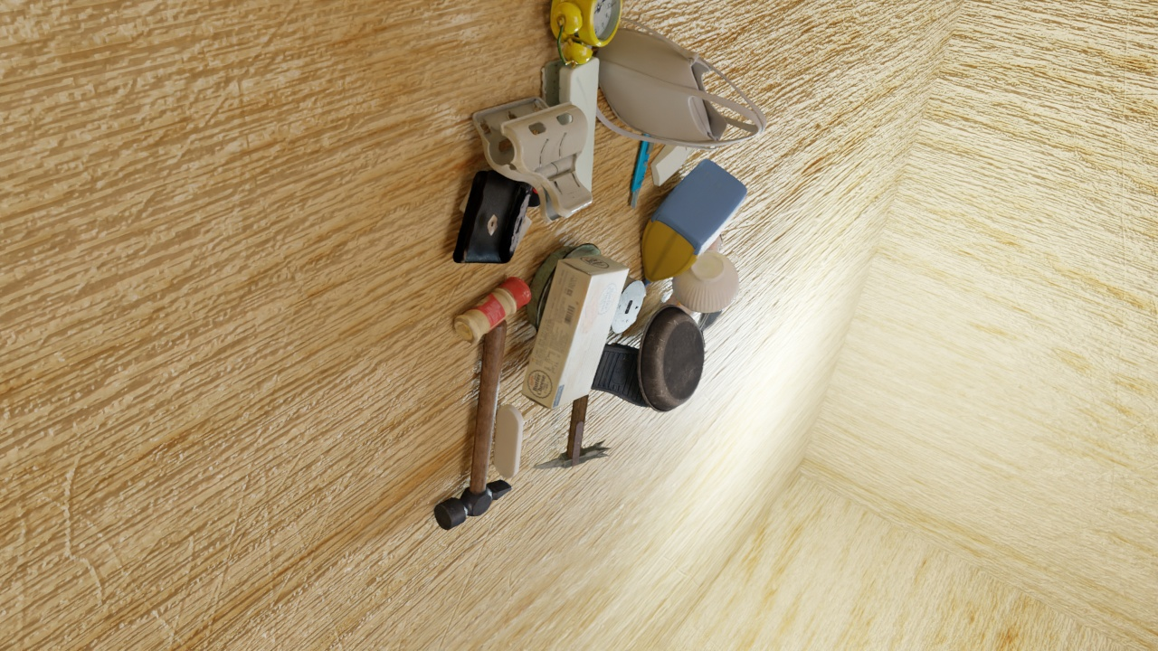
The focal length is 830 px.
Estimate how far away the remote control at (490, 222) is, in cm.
100.7
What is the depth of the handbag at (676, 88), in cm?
103.5
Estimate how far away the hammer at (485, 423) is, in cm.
116.3
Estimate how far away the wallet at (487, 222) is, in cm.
96.5
